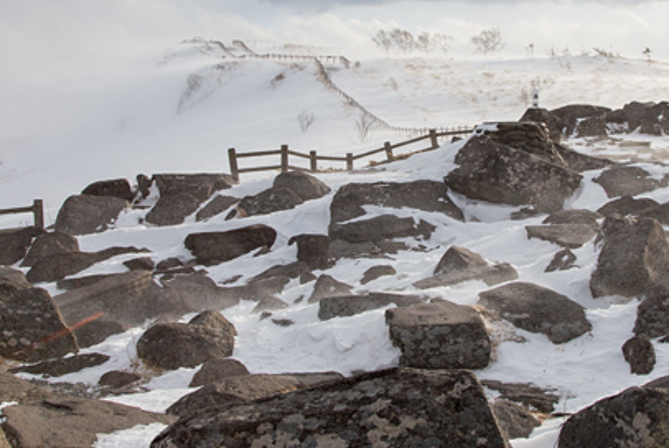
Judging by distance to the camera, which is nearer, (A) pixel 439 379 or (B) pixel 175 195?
(A) pixel 439 379

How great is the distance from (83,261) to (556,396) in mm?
9509

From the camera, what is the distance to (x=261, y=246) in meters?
14.0

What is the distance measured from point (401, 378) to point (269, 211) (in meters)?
13.4

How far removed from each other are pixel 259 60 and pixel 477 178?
63.6 m

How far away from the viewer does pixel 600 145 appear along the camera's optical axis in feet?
69.8

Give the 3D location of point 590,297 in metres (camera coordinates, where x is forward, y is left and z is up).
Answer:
(8.54, -3.29, -0.95)

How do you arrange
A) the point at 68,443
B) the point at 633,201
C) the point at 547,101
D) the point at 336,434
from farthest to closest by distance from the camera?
the point at 547,101
the point at 633,201
the point at 68,443
the point at 336,434

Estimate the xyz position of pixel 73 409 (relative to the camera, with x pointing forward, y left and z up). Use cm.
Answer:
(552, 191, -136)

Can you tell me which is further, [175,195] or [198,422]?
[175,195]

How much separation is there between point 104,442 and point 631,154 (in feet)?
58.9

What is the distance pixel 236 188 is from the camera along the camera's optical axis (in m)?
19.1

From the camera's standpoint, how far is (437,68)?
7290 cm

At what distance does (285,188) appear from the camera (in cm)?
1737

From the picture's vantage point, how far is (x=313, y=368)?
7910mm

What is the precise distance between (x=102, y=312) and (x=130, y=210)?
9.36 meters

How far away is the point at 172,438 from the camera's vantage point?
3.47m

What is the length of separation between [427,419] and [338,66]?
228 ft

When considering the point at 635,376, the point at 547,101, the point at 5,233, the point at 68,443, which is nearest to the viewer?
the point at 68,443

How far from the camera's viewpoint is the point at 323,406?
3.49 meters

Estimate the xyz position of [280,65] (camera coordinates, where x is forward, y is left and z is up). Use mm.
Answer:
(68831, 5302, 16046)

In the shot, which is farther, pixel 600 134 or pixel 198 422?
pixel 600 134

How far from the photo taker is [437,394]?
11.4 ft
